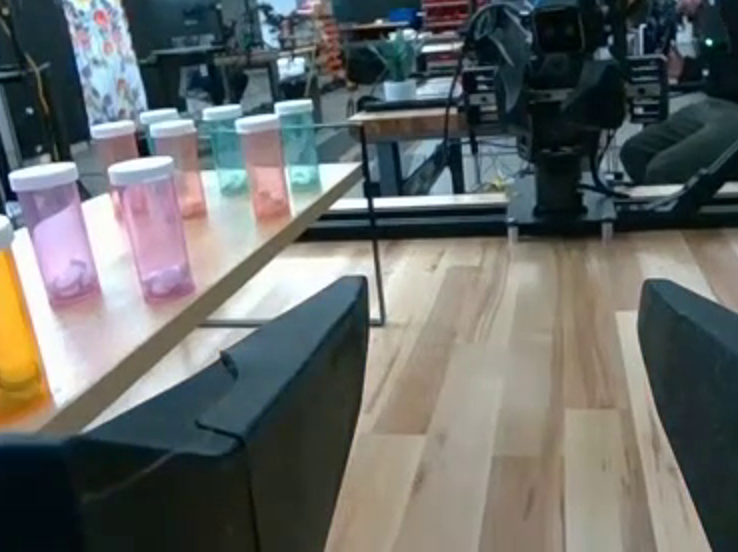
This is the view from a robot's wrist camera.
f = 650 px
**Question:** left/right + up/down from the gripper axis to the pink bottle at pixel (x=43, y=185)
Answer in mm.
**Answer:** Move 186 mm left and 32 mm down.

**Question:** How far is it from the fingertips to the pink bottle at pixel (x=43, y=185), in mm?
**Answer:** I'd put it at 247 mm.

